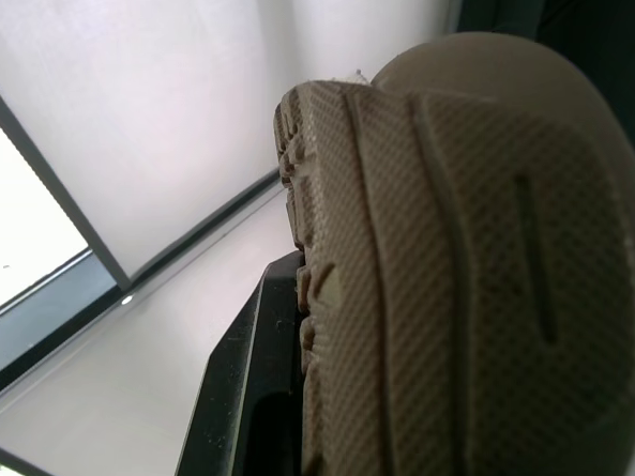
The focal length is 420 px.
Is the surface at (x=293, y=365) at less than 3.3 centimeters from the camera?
nope
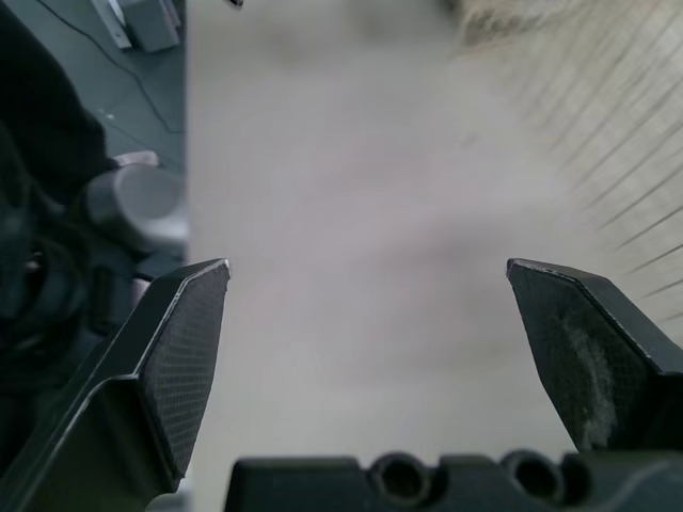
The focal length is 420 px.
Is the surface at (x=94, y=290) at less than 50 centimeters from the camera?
yep
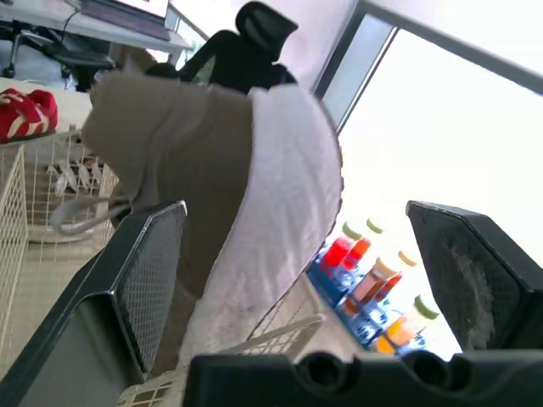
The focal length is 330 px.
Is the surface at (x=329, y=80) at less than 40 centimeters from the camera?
nope
